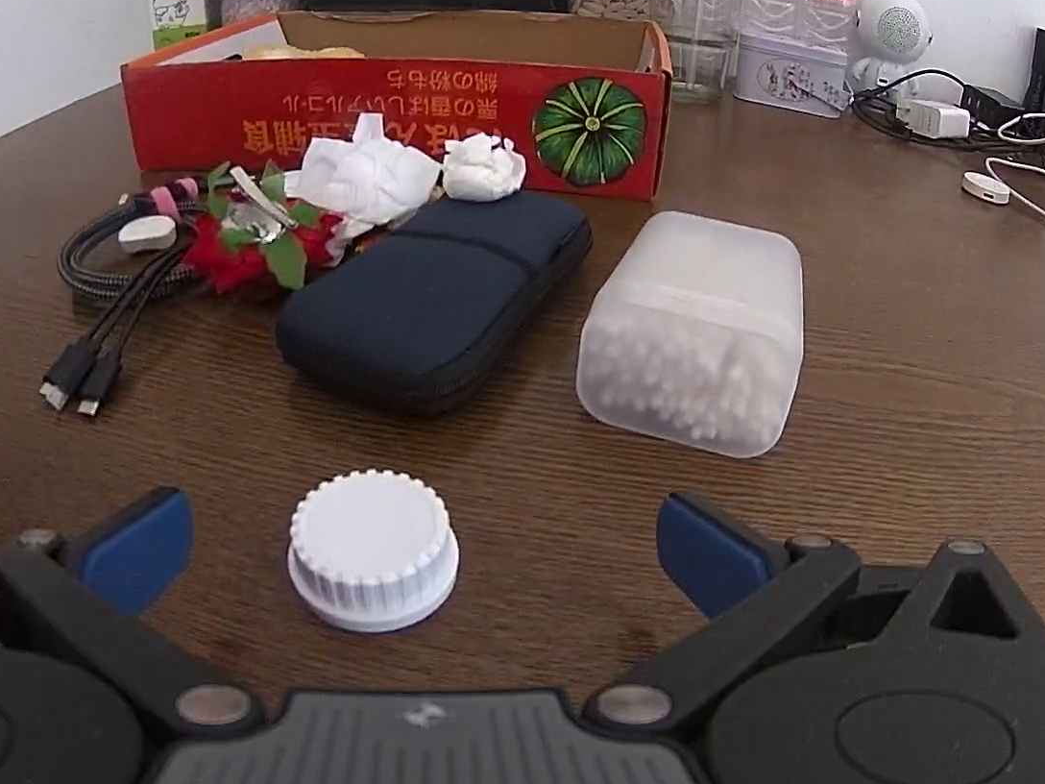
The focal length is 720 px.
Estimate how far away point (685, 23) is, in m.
0.576
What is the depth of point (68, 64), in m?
0.941
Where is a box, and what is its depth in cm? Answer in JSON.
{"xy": [577, 93], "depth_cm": 34.5}
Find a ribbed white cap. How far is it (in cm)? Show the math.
Position in the image: (375, 545)
Edges: (289, 551), (457, 551)
Size in pixels = 457 - 289 = 168 px
Physical size ~ 3.9 cm
Depth = focal length * physical size / size in pixels = 720 * 3.9 / 168 = 16.7 cm
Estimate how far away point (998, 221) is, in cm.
36.6
